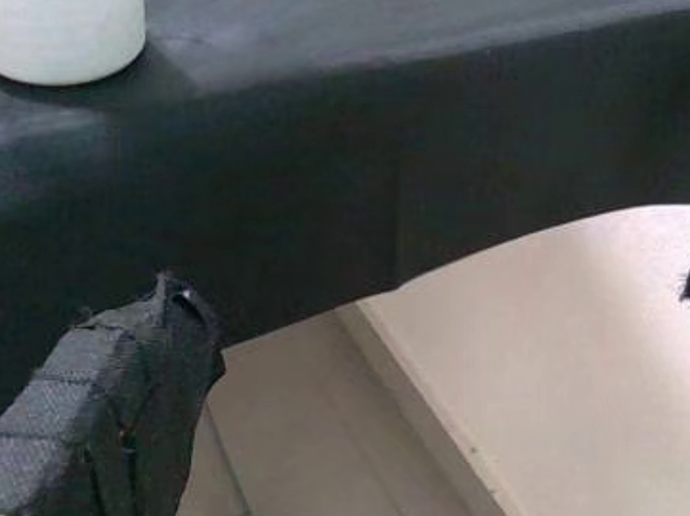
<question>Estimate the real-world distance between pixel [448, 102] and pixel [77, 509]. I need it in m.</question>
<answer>About 0.273 meters apart.</answer>
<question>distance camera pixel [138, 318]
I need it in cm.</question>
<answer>Looks like 9.0 centimeters.</answer>
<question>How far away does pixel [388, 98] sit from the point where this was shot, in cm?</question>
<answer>Roughly 30.6 centimeters from the viewpoint.</answer>
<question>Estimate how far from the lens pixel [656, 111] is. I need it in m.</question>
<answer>I'd estimate 0.383 meters.</answer>
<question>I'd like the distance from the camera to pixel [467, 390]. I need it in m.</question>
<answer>It's about 0.827 meters away.</answer>
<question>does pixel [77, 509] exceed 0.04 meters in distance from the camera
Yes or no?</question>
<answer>yes</answer>
